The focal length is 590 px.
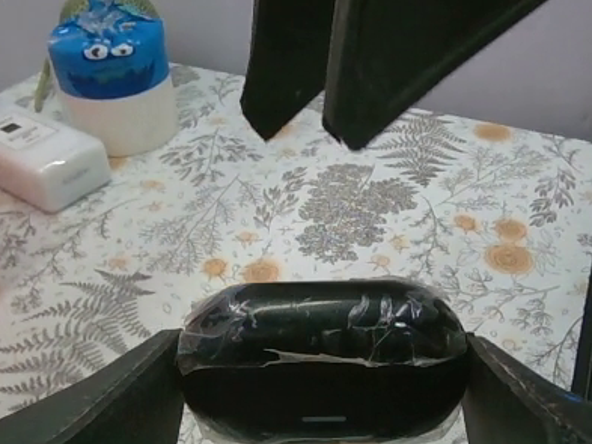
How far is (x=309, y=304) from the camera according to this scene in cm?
12.8

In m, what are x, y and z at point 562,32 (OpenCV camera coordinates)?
(0.284, -0.201, 0.629)

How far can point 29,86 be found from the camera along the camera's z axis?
0.782m

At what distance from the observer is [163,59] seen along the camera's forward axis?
623 mm

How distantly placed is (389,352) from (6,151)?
0.524 meters

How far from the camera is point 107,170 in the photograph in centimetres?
58.3

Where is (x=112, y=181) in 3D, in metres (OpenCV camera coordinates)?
(-0.178, -0.038, 0.592)

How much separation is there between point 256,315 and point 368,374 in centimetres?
2.7

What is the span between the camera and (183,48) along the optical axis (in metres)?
0.865

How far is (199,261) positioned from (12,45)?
1.668ft

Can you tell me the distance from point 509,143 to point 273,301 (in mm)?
560

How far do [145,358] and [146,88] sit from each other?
522mm

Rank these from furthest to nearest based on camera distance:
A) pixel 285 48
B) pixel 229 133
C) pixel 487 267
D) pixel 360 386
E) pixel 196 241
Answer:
pixel 229 133 > pixel 196 241 > pixel 487 267 > pixel 285 48 > pixel 360 386

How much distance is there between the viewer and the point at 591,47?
0.625m

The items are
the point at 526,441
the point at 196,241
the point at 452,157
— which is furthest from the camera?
the point at 452,157

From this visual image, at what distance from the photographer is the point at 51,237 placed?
52.4cm

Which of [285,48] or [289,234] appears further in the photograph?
[289,234]

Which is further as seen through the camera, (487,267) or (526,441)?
(487,267)

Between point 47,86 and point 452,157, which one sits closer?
point 452,157

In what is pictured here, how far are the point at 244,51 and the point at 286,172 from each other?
0.292 metres

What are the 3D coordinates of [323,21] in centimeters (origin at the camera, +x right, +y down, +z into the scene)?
(1.0, -7.3, 22.3)

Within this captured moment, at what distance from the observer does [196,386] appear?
0.413 ft

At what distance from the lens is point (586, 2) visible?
1.982 ft
